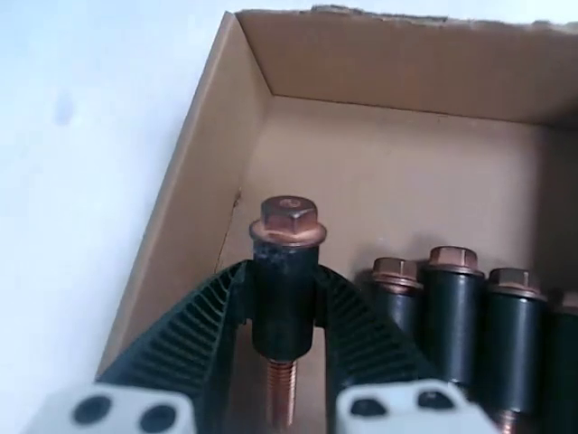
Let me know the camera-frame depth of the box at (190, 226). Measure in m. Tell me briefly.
The depth of the box at (190, 226) is 0.149 m.
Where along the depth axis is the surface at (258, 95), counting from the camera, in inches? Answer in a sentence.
The estimated depth of the surface at (258, 95) from the camera is 7.2 in.
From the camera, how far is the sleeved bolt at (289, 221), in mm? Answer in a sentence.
The estimated depth of the sleeved bolt at (289, 221) from the camera is 115 mm.
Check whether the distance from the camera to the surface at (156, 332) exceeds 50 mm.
yes
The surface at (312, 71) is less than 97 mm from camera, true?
no
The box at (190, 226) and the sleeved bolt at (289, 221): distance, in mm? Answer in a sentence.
The straight-line distance between the box at (190, 226) and the sleeved bolt at (289, 221) is 50 mm.
